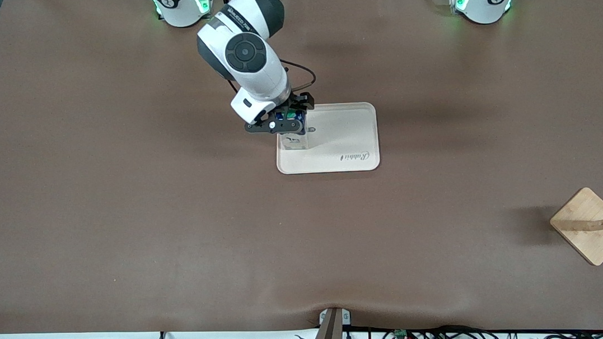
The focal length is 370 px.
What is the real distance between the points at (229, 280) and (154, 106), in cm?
59.5
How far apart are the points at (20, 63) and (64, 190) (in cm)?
50.1
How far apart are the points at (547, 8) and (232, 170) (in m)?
1.202
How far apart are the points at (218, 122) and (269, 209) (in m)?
0.320
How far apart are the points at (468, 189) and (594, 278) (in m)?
0.383
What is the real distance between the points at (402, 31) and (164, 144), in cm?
86.0
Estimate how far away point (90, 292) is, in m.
0.988
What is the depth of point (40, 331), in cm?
95.4
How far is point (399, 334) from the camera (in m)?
0.942
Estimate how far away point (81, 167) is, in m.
1.113
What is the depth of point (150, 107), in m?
1.180
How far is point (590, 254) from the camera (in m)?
0.988
